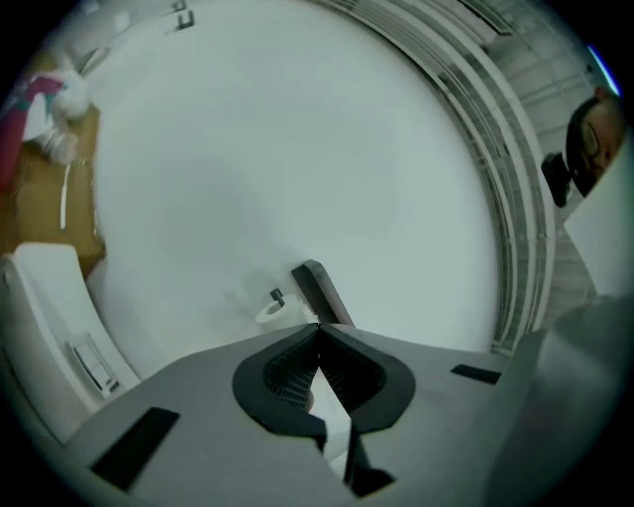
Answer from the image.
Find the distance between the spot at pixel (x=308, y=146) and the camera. Approx. 32.5cm
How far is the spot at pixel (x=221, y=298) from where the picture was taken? Approx. 27.5cm
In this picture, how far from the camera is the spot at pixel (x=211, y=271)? Approx. 27.0cm
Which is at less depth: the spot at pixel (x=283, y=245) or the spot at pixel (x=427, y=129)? The spot at pixel (x=283, y=245)
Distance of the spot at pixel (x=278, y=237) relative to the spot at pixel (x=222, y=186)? Approx. 16.6cm
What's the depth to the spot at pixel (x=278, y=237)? Approx. 30.9cm
